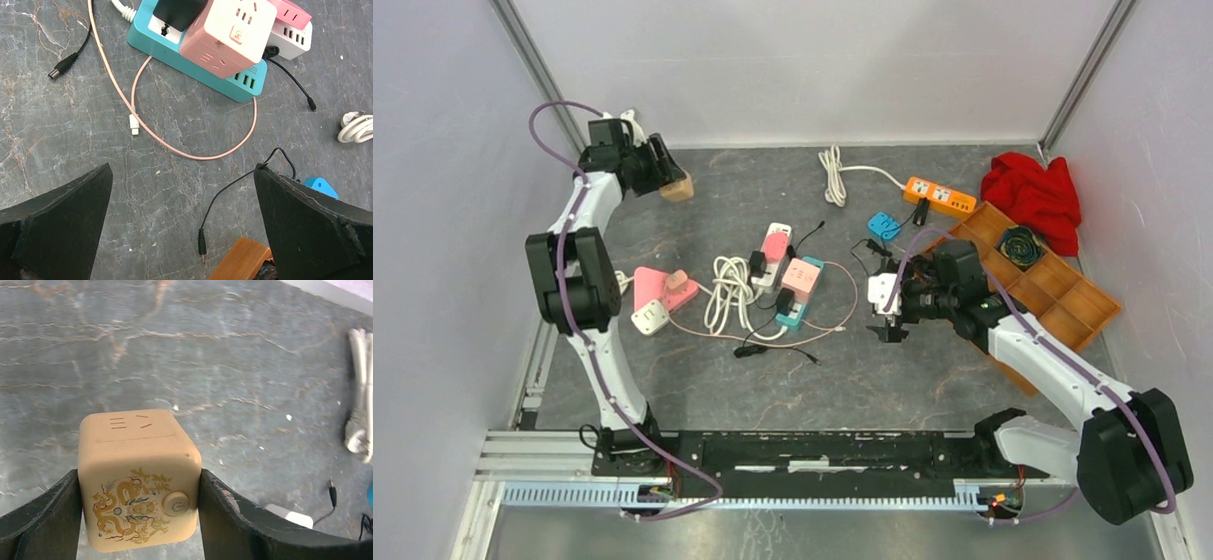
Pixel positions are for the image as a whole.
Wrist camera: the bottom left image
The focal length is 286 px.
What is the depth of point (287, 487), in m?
0.349
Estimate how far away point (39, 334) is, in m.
0.215
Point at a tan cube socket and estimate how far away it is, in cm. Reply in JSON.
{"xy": [130, 438], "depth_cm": 13.2}
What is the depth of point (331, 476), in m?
0.385
